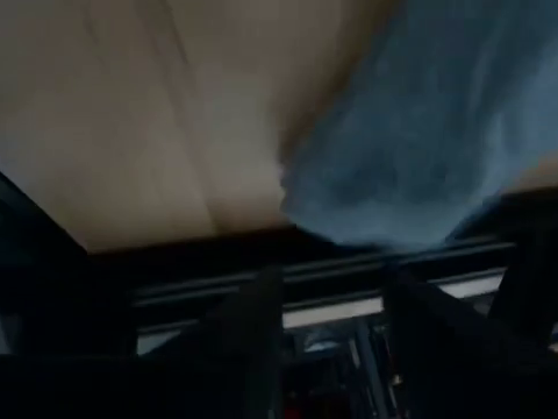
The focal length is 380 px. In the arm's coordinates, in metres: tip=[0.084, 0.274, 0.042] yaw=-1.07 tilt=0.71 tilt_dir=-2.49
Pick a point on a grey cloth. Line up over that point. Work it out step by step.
Grey cloth: at (421, 111)
Where the gripper would land: (312, 156)
Error right in the image ~ 0.034 m
Error up in the image ~ 0.017 m
Image right, in the arm's axes = (cos(yaw), sin(yaw)) = (cos(-1.07), sin(-1.07)) = (0.480, -0.877)
Image up, in the arm's axes = (-sin(yaw), cos(yaw)) = (0.877, 0.480)
Move = error right * image right + error up * image up = 0.034 * (0.480, -0.877) + 0.017 * (0.877, 0.480) = (0.031, -0.022) m
Target = tip + move = (0.084, 0.274) + (0.031, -0.022) = (0.115, 0.252) m
Length of the move = sqrt(0.031**2 + (-0.022)**2) = 0.038 m
Lined up to begin with (within 0.02 m)? 0.038 >= 0.02, so no
